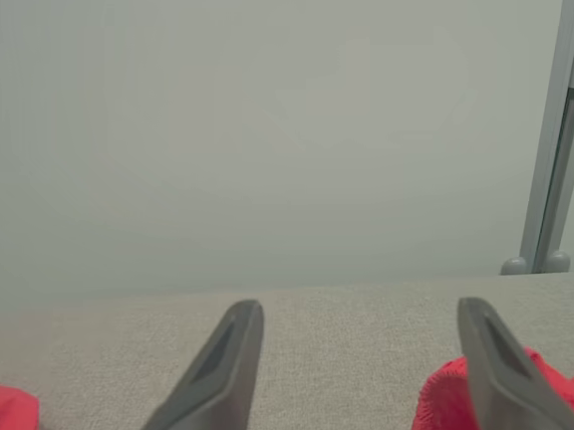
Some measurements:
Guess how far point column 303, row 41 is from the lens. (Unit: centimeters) 61.8 cm.
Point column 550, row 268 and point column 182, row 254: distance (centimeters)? 56.8 cm.
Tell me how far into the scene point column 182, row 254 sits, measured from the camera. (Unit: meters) 0.716 m.
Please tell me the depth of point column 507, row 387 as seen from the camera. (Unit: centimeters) 7.3 cm.
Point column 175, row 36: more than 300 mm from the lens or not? Yes.
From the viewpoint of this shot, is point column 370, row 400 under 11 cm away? No.
